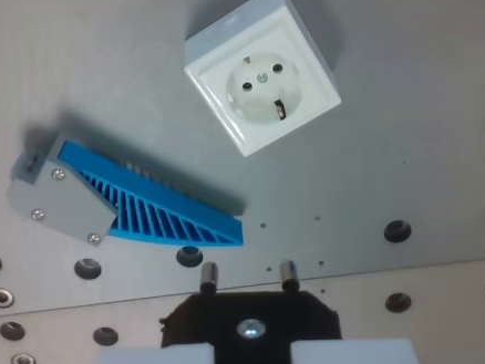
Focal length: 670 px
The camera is 37.3cm above the table.
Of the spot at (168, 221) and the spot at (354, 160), the spot at (354, 160) is lower.
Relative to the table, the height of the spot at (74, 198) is 4.2cm.
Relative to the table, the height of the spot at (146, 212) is 3.2cm.
